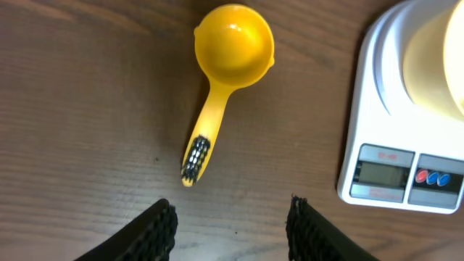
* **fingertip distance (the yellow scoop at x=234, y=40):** 0.161 m
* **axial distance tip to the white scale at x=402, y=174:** 0.126 m
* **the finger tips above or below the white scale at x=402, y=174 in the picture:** below
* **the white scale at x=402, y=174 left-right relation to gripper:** right
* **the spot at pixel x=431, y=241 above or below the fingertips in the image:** below
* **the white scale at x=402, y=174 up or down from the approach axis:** down
